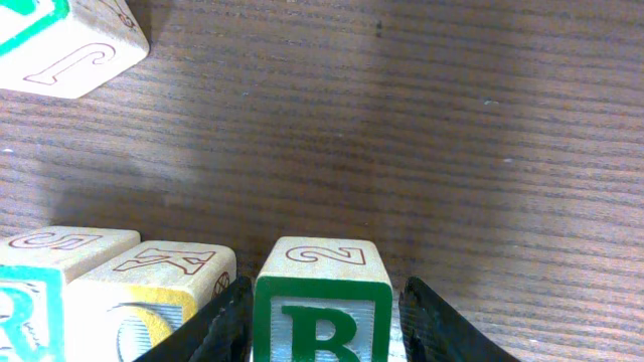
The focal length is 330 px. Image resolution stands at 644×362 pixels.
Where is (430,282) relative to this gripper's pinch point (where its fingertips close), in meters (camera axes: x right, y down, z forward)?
(0.034, -0.002, 0.006)

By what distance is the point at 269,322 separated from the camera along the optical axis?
0.07 m

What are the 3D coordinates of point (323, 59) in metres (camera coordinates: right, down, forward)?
(0.000, -0.035, 0.094)

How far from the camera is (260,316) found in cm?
7.1

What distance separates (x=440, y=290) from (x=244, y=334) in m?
0.06

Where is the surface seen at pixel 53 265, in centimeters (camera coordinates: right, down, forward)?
(-6.1, 1.9, 7.3)

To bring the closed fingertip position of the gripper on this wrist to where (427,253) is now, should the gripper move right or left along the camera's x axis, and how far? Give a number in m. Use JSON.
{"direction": "right", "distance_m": 0.032}

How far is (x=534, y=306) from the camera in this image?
102 mm

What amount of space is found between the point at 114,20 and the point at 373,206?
3.31 inches

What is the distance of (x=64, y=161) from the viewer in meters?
0.10

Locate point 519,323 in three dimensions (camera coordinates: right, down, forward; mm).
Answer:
(62, 45, 102)

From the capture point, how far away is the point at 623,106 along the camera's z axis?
0.09m

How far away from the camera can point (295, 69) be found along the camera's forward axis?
0.309 ft

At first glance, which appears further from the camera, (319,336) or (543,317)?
(543,317)

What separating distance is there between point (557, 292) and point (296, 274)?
3.36 inches

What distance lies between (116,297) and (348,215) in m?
0.06

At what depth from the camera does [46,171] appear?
0.326 ft

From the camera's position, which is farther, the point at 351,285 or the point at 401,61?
the point at 401,61

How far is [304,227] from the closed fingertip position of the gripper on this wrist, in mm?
21

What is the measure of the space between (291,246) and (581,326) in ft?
0.31

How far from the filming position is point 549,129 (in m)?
0.10

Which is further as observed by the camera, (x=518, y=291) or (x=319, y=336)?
(x=518, y=291)

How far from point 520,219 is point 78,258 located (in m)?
0.12

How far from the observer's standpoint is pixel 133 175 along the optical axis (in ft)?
0.33
